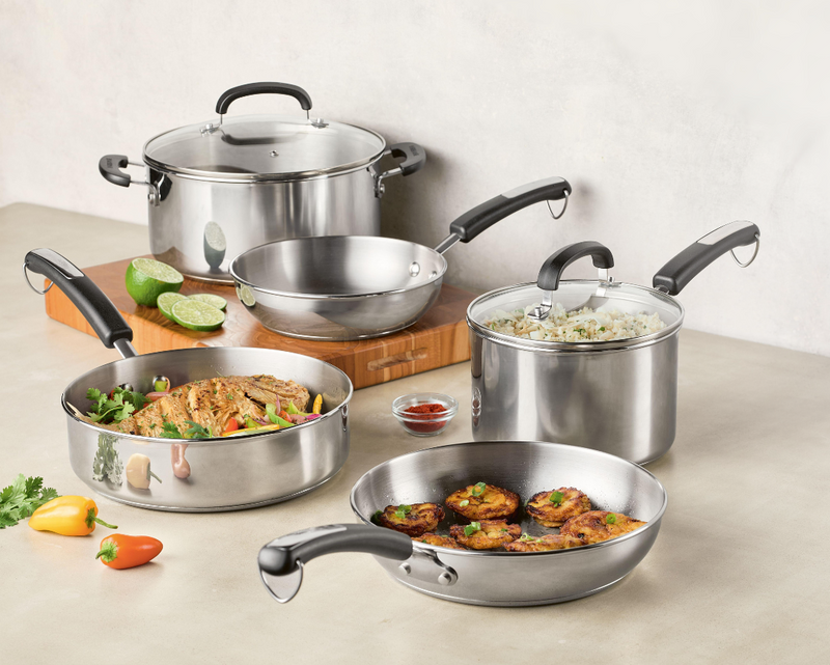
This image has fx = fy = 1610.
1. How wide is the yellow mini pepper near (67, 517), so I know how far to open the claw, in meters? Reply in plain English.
Measured across, the yellow mini pepper near (67, 517) comes to 0.03 m.
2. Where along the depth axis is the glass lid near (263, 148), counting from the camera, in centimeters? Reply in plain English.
The estimated depth of the glass lid near (263, 148) from the camera is 184 cm.
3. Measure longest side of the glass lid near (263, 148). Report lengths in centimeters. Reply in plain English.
The true length of the glass lid near (263, 148), not its pixel size, is 28 cm.
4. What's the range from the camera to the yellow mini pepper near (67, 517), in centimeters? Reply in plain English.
The z-distance from the camera to the yellow mini pepper near (67, 517) is 128 cm.
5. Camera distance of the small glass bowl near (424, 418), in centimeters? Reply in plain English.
Seen from the camera, the small glass bowl near (424, 418) lies at a depth of 147 cm.
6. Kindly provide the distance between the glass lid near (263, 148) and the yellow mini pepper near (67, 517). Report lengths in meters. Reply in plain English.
Taking depth into account, the glass lid near (263, 148) and the yellow mini pepper near (67, 517) are 0.67 m apart.
